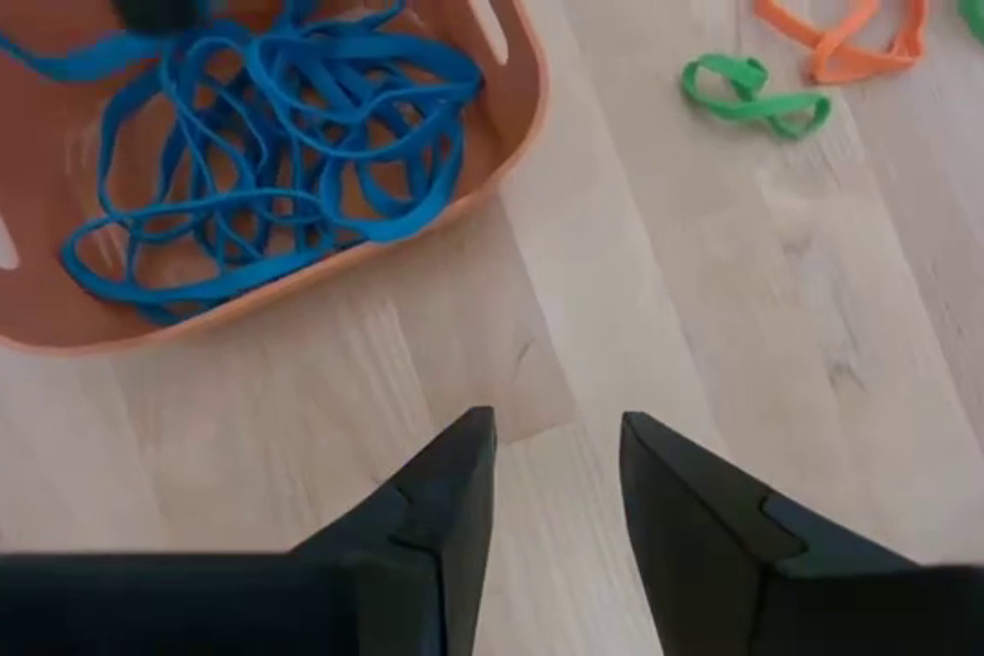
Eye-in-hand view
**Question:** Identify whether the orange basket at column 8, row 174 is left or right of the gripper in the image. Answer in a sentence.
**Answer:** With the gripper as reference, the orange basket sits to the left.

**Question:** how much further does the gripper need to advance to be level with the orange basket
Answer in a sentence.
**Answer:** For the fingertips to be even with the orange basket, the arm must advance 77mm.

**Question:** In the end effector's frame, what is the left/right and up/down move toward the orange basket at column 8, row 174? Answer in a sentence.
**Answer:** The sideways and vertical offset from the gripper's axis to the orange basket at column 8, row 174 is 155mm left and 39mm up.

